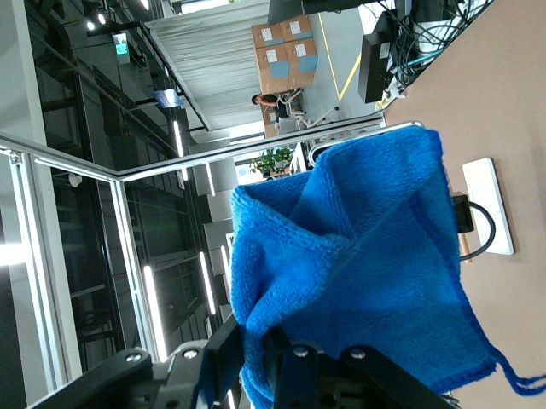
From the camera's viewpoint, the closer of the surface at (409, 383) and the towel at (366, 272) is the surface at (409, 383).
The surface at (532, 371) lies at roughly 33 inches from the camera.
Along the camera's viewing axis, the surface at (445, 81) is 37 inches out.
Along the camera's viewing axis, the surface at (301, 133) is 55 inches out.
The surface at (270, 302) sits 5 inches from the camera.
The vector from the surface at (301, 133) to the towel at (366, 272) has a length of 51 inches.
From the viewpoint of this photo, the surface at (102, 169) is 49 inches away.
